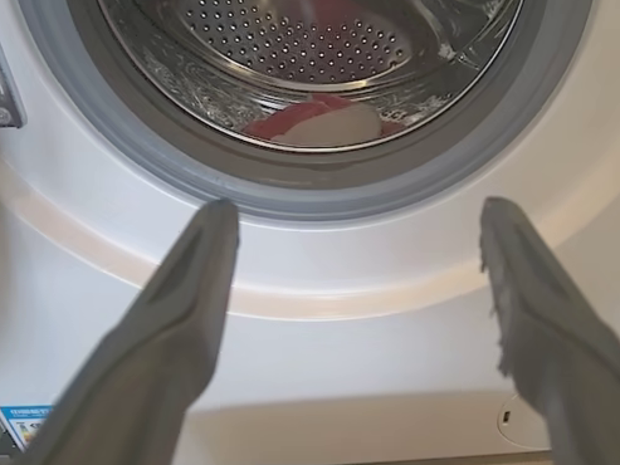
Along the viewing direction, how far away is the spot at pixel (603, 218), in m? 0.424m
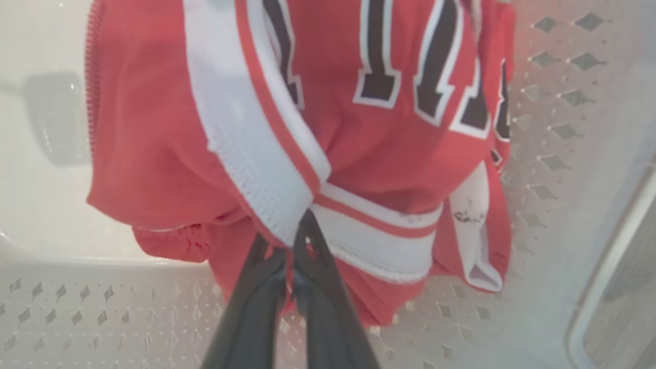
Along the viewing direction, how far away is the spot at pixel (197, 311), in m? 0.201m
